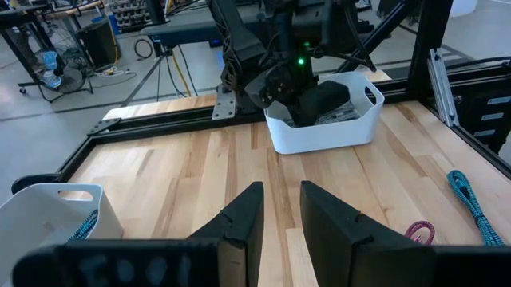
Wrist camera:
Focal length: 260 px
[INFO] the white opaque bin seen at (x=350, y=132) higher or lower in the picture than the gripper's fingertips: Higher
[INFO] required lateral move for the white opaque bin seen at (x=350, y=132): Right
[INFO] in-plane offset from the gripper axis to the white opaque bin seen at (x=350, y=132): 15 cm right; 7 cm down
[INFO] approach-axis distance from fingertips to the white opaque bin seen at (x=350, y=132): 33 cm
